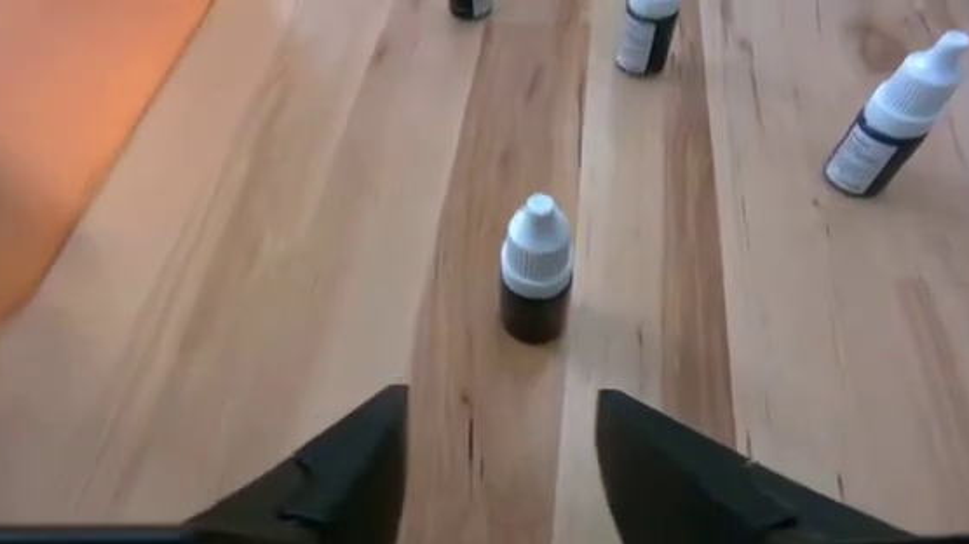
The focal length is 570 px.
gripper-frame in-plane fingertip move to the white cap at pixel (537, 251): 0.3 in to the right and 1.0 in up.
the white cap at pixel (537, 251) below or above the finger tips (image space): Above.
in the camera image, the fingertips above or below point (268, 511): Above.
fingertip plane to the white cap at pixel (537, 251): 1.0 in.
